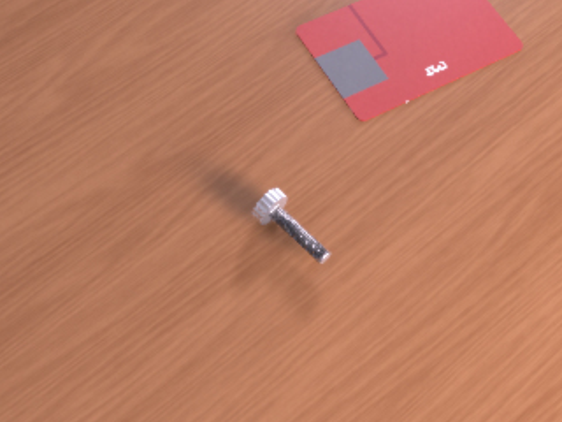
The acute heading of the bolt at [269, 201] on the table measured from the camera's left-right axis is 45 deg.
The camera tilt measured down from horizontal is 61 deg.
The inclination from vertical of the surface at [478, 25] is 90 deg.
